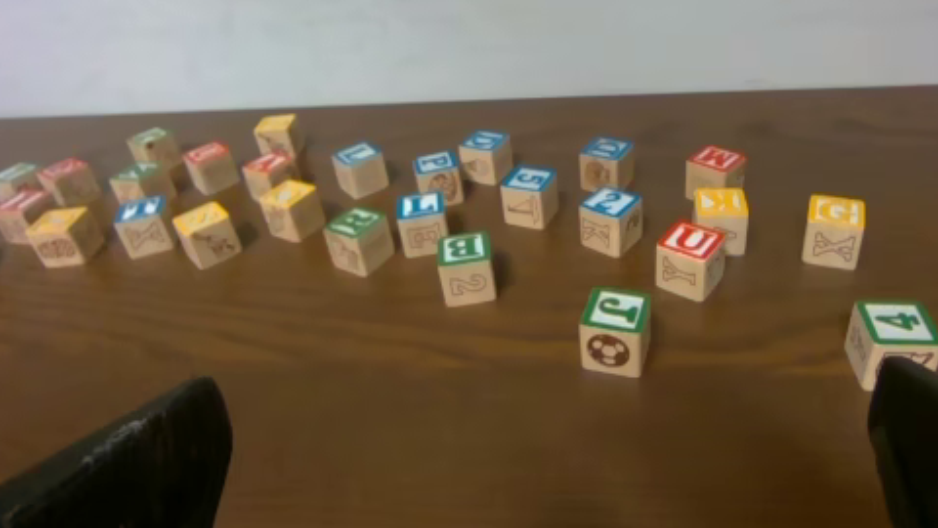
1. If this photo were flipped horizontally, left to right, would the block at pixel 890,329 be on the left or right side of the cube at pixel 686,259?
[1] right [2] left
2
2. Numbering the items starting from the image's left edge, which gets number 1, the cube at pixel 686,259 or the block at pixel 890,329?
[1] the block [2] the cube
2
